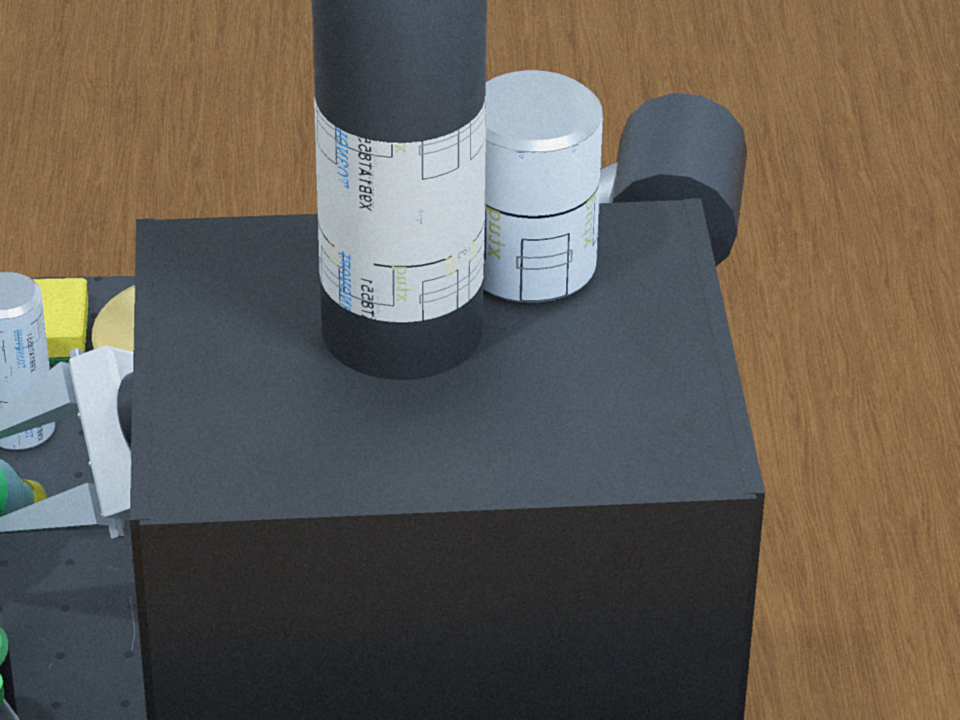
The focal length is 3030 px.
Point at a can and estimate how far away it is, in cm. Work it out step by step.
Position in the image: (540, 186)
Edge pixels: (540, 302), (545, 71)
Span in pixels = √((545 - 540)² + (302 - 71)²) = 231 px
True span ≈ 12.6 cm
Distance = focal length · true span / span in pixels = 3030 · 12.6 / 231 = 165.3 cm
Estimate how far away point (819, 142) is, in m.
4.12
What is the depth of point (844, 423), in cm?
366.7
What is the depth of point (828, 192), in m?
4.03
